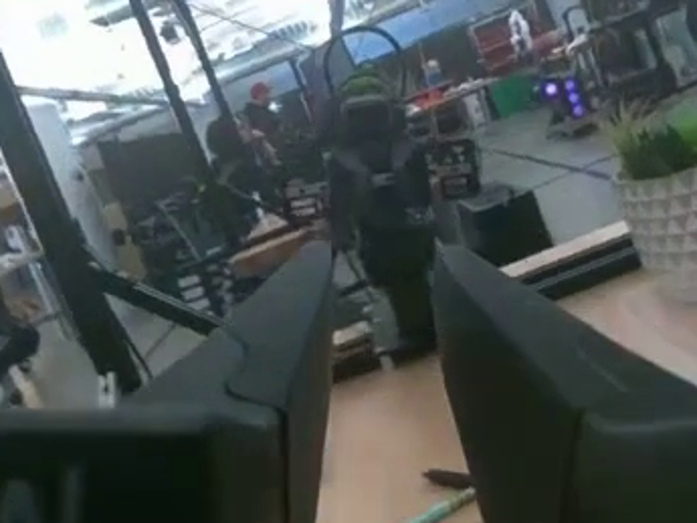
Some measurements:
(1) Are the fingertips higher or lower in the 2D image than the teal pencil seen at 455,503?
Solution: higher
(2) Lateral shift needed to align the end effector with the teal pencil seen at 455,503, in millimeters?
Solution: right: 77
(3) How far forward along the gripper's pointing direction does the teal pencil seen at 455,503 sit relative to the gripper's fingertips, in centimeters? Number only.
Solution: 24.6
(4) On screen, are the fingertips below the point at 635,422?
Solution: no
